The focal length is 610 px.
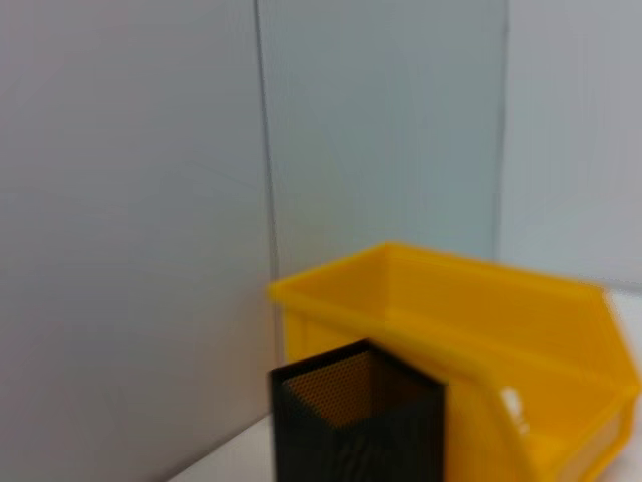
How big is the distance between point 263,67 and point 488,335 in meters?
0.263

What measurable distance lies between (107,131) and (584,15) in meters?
0.551

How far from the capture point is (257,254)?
0.467m

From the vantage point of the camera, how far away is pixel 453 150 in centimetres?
67.2

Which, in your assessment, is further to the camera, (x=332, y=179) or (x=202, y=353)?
(x=332, y=179)

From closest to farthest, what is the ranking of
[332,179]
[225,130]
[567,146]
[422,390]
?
1. [422,390]
2. [225,130]
3. [332,179]
4. [567,146]

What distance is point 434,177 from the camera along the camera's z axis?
651 millimetres

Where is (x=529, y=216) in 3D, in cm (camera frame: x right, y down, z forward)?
(26.7, -3.5, 76.4)

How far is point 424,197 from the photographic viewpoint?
0.641m

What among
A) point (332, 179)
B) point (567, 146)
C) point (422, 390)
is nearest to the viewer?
point (422, 390)

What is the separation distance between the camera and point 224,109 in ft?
1.379

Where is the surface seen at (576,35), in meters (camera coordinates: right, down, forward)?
(0.289, -0.231, 0.682)

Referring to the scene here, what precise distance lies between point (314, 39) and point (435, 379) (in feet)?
0.923

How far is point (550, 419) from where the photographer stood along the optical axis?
1.470 ft

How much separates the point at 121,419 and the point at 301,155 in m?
0.234

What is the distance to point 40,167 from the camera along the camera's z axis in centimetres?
33.3

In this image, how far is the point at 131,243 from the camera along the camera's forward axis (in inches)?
15.09

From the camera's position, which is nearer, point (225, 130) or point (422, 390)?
point (422, 390)

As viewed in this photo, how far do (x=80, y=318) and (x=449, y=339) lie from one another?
283 mm

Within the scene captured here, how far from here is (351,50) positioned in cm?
51.3

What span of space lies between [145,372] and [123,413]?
0.029 meters

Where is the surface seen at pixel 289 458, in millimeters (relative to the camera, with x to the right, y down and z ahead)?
(-14, 120, 344)

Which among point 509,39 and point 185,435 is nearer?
point 185,435
